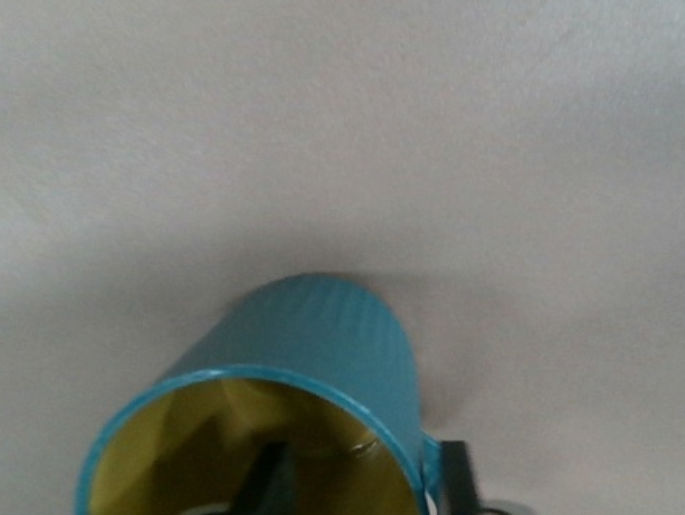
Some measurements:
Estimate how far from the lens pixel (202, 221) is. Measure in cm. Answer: Approx. 21.8 cm
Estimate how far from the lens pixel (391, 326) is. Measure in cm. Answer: Approx. 20.3 cm
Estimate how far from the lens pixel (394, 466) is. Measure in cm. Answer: Approx. 20.4 cm
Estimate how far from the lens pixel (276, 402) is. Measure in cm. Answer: Approx. 22.5 cm
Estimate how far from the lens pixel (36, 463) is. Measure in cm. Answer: Approx. 24.7 cm
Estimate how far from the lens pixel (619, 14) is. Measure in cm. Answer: Approx. 18.7 cm
